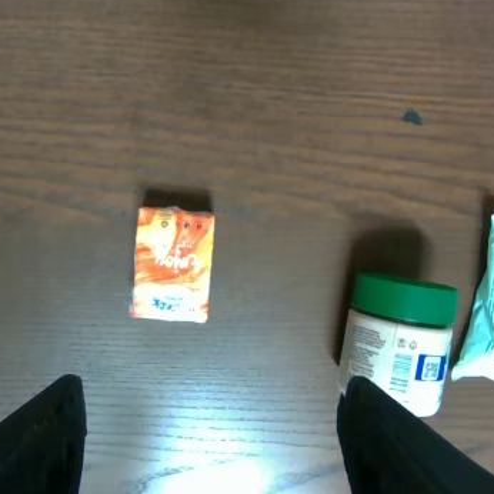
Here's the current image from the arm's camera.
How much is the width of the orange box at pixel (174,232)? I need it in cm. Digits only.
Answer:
4.9
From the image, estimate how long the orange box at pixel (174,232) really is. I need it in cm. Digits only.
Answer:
7.4
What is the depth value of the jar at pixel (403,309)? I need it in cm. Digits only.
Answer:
28.6
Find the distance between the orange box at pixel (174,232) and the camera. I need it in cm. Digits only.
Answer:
30.8
